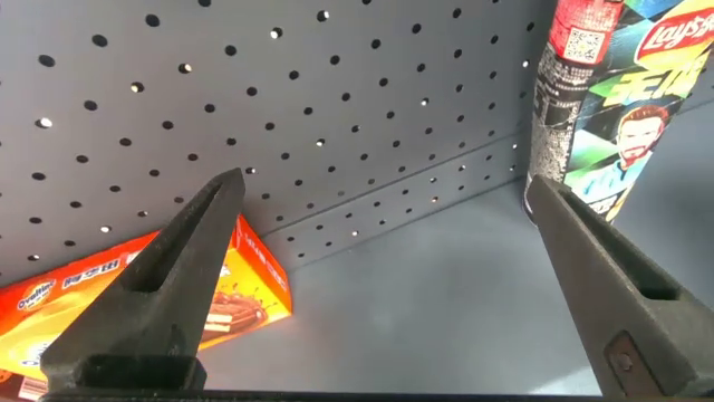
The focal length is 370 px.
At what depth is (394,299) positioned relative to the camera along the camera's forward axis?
28.9 centimetres

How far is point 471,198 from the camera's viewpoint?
0.34 meters

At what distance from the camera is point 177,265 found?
3.33 inches

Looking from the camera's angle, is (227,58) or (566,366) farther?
(566,366)

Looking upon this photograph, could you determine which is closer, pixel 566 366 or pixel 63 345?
pixel 63 345

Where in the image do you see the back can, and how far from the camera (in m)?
(609,101), 0.202 m

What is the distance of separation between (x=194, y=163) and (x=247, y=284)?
0.287 ft

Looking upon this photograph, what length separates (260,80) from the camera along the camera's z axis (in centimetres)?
20.0

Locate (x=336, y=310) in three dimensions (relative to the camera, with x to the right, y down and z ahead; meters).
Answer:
(-0.019, 0.084, 0.293)

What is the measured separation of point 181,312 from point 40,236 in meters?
0.21

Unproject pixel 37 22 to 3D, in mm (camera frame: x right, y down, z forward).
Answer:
(-136, -77, 151)

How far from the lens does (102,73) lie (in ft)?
0.56

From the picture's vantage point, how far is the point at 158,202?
0.767 ft

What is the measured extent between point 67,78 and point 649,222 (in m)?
0.39

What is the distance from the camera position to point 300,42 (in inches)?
7.58

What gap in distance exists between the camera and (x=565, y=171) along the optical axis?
23.8 centimetres

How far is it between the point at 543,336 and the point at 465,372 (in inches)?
2.32
